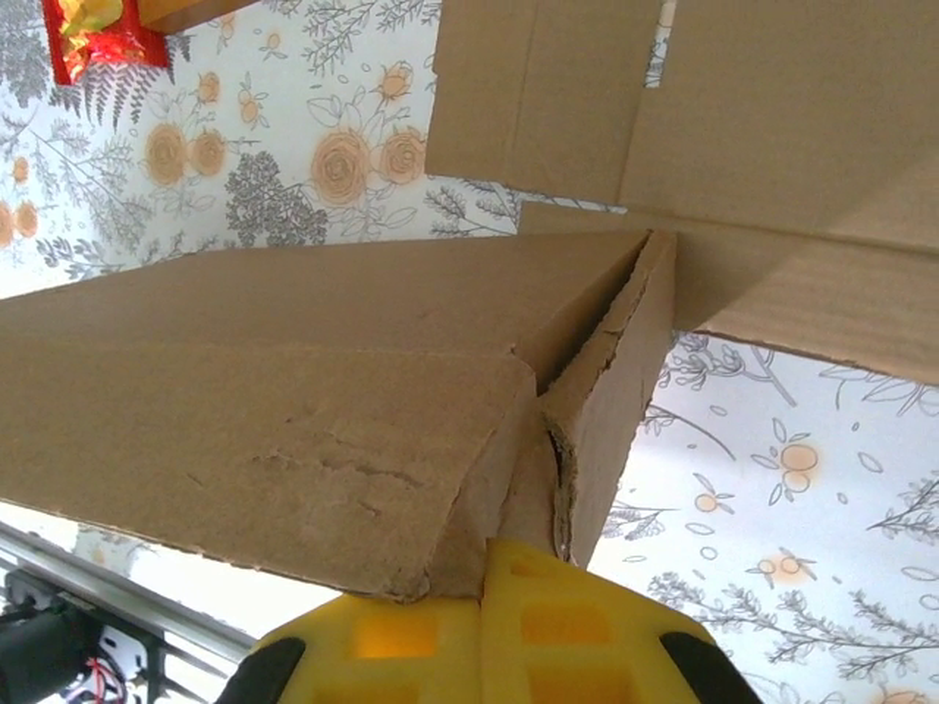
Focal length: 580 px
<question>left/right + up/down from the gripper axis to the red snack packet seen at 90,33
I need it in centimetres.</question>
<answer>left by 24.2 cm / up by 10.3 cm</answer>
<question>What is the depth gap between the gripper fingertips and the red snack packet seen at 90,33, along the approach direction only? I need it in centimetres.</question>
<answer>34.3 cm</answer>
<question>What is the depth gap between the gripper fingertips and the box seen at 781,147, along the approach direction only? I need it in centimetres.</question>
<answer>16.5 cm</answer>
<question>For the fingers to point straight at the box seen at 781,147, how much horizontal and vertical travel is needed? I need it in centimetres.</question>
<answer>right by 12.0 cm / up by 5.0 cm</answer>
